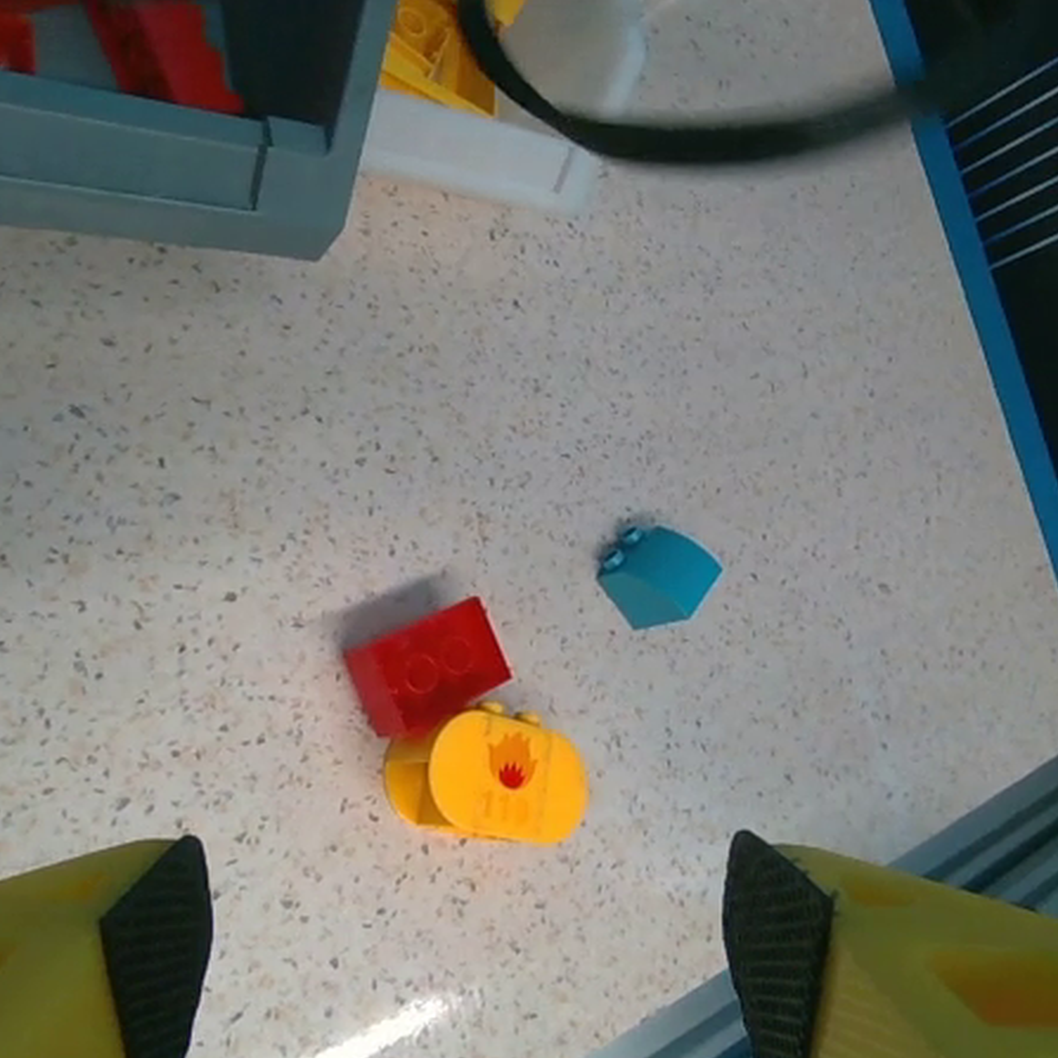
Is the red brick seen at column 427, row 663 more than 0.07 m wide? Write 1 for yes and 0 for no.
0

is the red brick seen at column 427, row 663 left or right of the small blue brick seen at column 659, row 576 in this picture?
Left

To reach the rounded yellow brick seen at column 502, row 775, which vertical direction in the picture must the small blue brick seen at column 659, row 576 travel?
Down

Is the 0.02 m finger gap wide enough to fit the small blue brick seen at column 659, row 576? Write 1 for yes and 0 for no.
0

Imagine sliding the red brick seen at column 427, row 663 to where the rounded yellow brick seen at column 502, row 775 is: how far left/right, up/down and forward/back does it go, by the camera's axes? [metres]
0.025 m right / 0.035 m down / 0.006 m back

